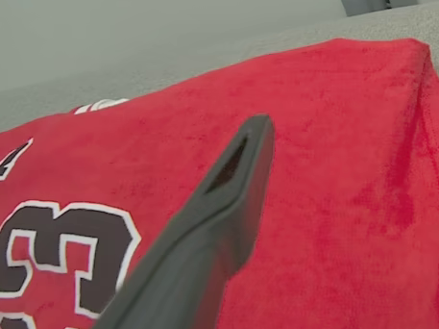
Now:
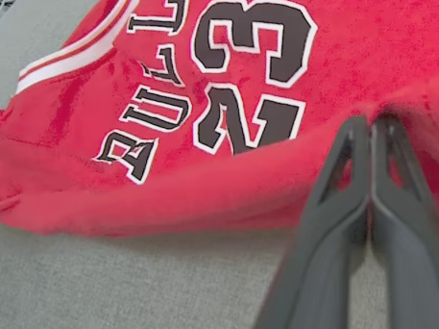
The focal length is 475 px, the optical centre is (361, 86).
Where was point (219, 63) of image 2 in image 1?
[16, 284]
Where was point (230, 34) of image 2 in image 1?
[32, 248]
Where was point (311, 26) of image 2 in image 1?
[133, 238]
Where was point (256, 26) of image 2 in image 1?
[64, 239]
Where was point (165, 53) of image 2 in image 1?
out of view
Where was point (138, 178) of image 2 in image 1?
out of view
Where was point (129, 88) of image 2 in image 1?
out of view
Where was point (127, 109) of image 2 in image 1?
out of view
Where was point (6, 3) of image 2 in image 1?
out of view
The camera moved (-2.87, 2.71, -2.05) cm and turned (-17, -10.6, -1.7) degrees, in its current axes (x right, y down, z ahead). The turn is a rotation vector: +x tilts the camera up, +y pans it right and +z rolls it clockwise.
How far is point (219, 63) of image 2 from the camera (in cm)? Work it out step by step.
In image 1: (16, 284)
Lens distortion: too large to triangulate
Depth by eye ≈ 24.9 cm
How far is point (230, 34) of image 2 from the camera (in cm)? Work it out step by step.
In image 1: (32, 248)
Lens distortion: too large to triangulate
Depth by eye ≈ 24.2 cm
